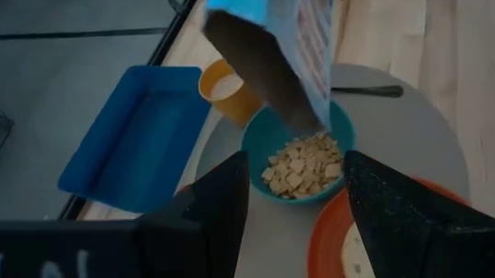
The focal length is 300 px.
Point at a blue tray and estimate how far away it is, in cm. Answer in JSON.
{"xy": [126, 166], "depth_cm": 54.1}
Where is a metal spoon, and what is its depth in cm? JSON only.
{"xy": [392, 91], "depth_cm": 45.0}
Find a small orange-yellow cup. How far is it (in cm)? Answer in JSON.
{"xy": [240, 105], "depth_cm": 44.4}
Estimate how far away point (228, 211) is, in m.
0.075
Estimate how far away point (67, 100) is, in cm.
225.7
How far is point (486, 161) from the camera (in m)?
0.363
